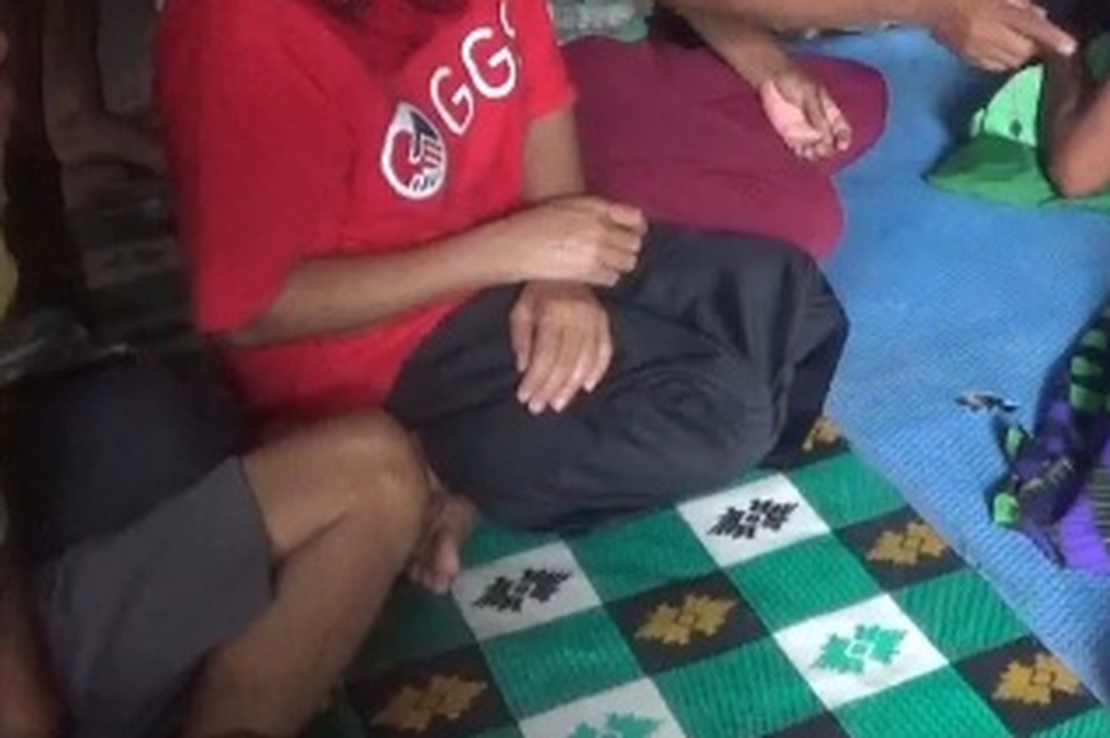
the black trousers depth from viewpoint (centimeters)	276
